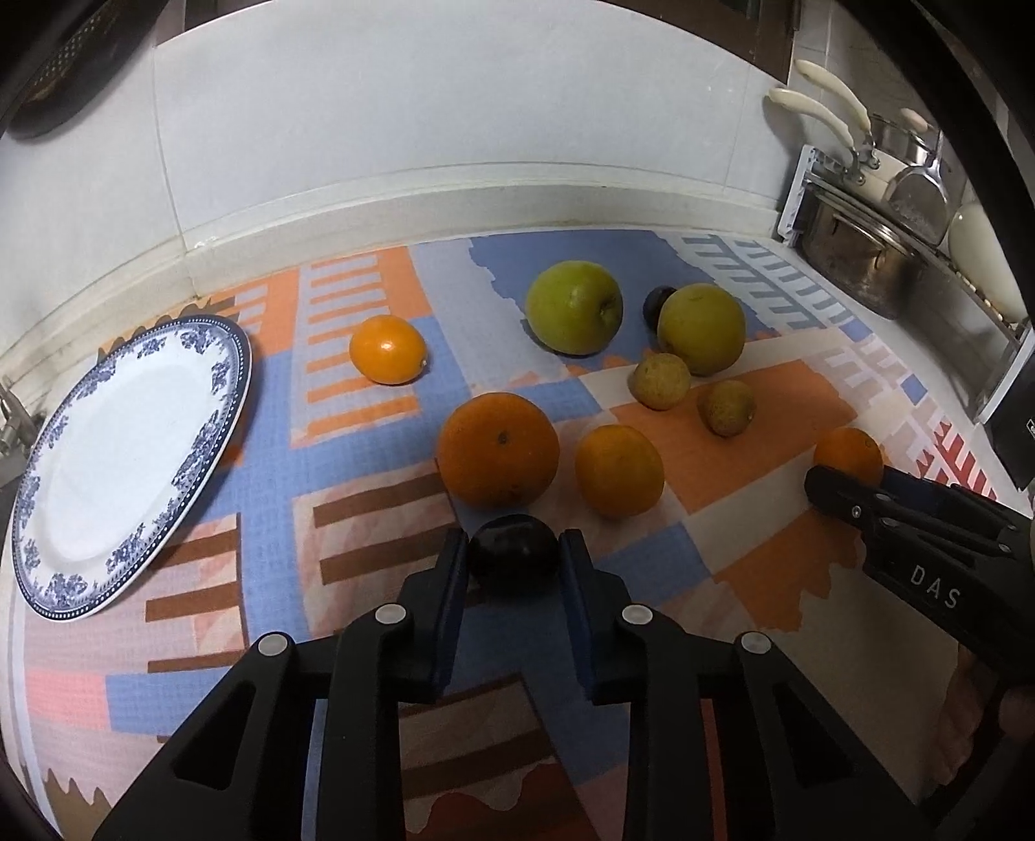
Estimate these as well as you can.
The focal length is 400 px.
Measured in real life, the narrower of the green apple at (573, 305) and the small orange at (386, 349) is the small orange.
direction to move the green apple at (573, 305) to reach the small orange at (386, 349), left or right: left
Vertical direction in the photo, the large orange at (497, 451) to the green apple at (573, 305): up.
